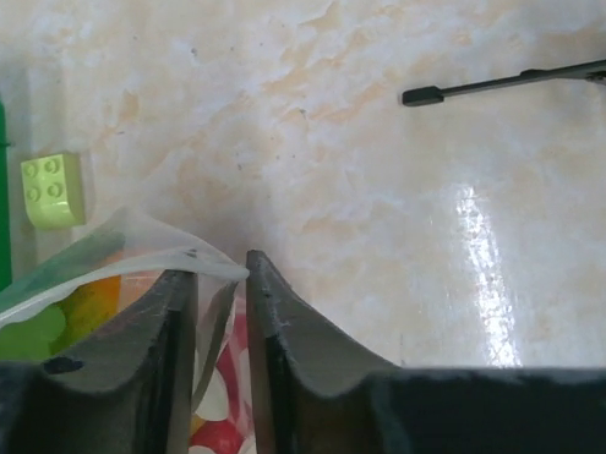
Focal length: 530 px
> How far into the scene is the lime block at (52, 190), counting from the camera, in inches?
13.6
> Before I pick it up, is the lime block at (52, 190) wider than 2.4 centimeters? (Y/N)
Y.
